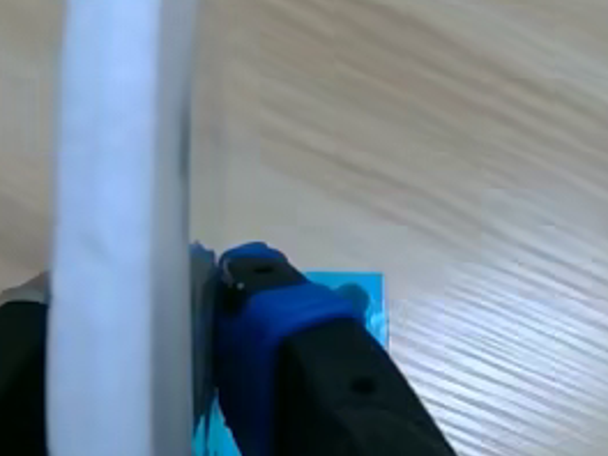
Q: depth of the leaf card seen at (127, 173)
Round it.
A: ~3 inches
Q: Of pixel (282, 381) and pixel (374, 233), which has the smaller depth?
A: Pixel (282, 381)
Q: Could you check which is nearer to the camera, pixel (231, 360) or pixel (510, 231)?
A: Pixel (231, 360)
Q: Estimate depth: pixel (533, 171). Round it.
A: ~12 inches
Q: Distance, pixel (473, 302) to the leaf card seen at (127, 173)? Round it.
A: ~8 inches
Q: Pixel (533, 171) to pixel (231, 360), how far? Round it.
A: ~8 inches
